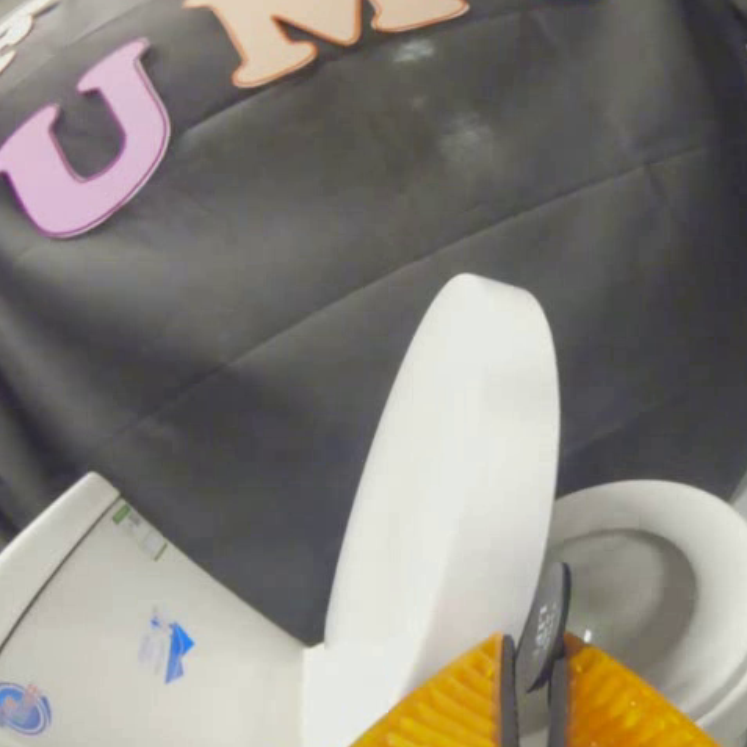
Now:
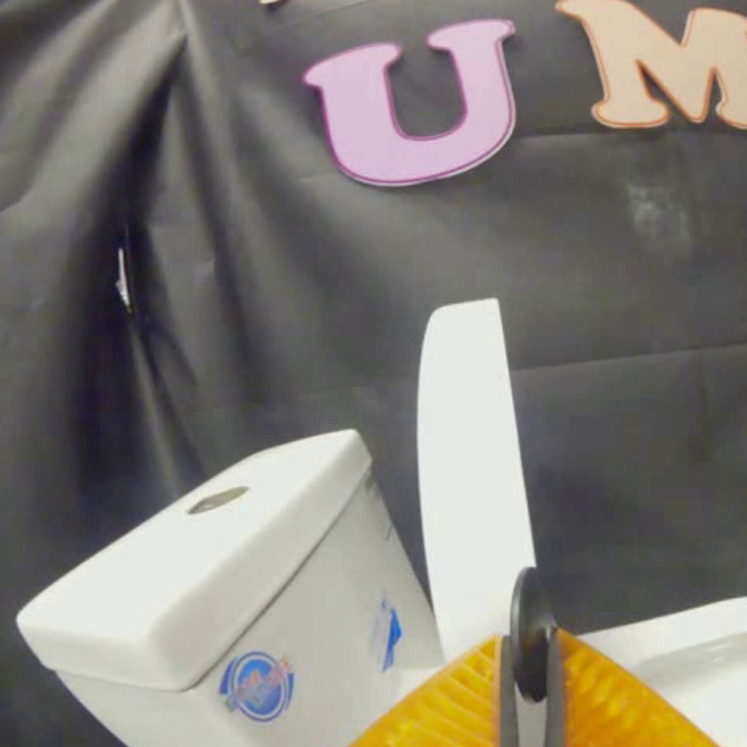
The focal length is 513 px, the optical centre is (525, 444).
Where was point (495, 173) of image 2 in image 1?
[170, 176]
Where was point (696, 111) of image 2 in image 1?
[347, 35]
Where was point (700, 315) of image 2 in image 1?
[416, 220]
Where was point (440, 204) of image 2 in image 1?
[136, 225]
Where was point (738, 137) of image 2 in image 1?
[404, 39]
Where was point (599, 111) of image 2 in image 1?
[239, 77]
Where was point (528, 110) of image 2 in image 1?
[180, 107]
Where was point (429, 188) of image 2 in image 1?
[121, 216]
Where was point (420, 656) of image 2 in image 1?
[238, 655]
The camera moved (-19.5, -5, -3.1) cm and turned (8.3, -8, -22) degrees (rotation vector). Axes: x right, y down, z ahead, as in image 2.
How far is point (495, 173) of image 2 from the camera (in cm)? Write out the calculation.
Same point in image 1: (170, 176)
Lens distortion: too large to triangulate
Depth ≈ 64.5 cm
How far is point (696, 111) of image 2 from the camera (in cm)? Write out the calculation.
Same point in image 1: (347, 35)
Lens distortion: too large to triangulate
Depth ≈ 60.5 cm
